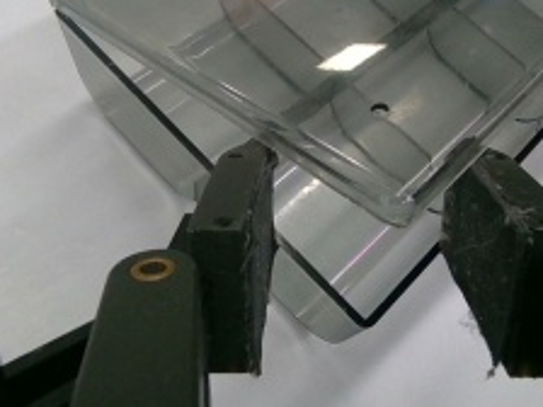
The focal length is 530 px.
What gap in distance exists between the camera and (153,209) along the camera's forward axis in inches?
6.87

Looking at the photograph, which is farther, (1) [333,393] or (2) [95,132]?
(2) [95,132]

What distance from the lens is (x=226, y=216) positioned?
7.9 centimetres

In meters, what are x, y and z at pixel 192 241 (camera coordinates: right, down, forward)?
(-0.011, 0.005, 0.077)

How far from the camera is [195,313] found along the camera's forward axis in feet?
0.219

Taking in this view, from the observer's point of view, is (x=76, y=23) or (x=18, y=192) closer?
(x=76, y=23)

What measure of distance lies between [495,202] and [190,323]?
50mm

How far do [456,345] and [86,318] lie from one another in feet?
0.377

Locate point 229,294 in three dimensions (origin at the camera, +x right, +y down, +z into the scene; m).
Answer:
(-0.006, 0.013, 0.078)

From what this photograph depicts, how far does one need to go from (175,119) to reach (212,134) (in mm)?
14

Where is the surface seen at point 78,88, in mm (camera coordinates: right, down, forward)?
(-68, -41, 190)

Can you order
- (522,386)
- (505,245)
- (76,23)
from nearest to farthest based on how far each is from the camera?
(505,245)
(76,23)
(522,386)

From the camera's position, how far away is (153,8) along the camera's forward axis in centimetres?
16.8

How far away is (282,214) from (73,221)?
66 mm

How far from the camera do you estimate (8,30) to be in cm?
19.6

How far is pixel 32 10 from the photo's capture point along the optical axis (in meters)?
0.201

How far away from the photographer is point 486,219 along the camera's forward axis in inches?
3.32

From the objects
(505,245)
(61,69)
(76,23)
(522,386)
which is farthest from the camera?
(61,69)

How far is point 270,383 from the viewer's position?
15.8 cm

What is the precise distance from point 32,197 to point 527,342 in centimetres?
15.1

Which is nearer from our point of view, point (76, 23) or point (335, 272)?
point (76, 23)

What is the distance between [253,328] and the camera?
0.082m

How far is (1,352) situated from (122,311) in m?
0.108
